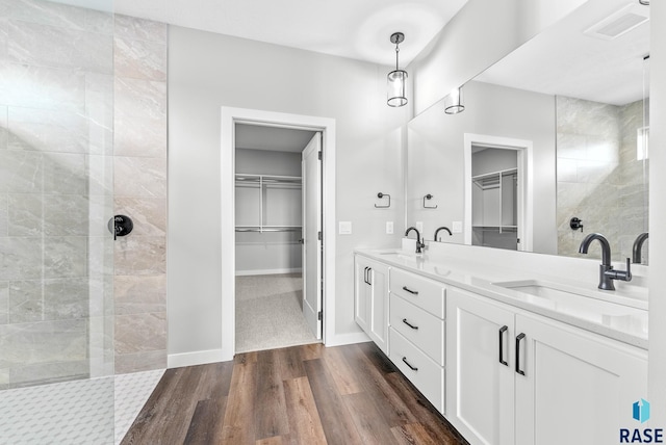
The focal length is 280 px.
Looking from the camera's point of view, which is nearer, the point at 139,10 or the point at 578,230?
the point at 578,230

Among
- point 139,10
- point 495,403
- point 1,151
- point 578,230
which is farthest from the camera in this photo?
point 139,10

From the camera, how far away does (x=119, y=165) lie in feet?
6.64

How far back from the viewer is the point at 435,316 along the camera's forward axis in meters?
1.44

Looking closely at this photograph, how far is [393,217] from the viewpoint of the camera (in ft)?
8.95

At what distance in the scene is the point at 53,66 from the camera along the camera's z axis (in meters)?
1.05

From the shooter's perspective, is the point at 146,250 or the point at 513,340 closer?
the point at 513,340

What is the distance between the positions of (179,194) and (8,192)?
1.27 meters

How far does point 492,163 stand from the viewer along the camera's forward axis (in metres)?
1.79

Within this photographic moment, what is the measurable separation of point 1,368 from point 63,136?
0.83 meters

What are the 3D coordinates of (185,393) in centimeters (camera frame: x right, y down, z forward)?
(-97, 113, 183)

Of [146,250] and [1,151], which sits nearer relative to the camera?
[1,151]

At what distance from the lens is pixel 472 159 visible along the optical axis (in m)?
1.95

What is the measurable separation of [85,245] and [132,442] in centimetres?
103

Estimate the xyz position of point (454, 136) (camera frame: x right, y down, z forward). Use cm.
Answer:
(92, -65, 212)

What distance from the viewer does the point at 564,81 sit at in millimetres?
1403

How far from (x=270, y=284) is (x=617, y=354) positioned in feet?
14.9

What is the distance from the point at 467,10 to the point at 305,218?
7.61 ft

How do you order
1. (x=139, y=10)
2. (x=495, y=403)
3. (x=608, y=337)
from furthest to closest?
(x=139, y=10) → (x=495, y=403) → (x=608, y=337)

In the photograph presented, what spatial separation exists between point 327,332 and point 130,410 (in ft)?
4.74

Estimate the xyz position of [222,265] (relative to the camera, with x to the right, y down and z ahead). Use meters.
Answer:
(-0.90, 0.35, 2.26)

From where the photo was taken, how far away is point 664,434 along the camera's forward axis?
49 centimetres

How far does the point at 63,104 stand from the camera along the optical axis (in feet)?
3.54
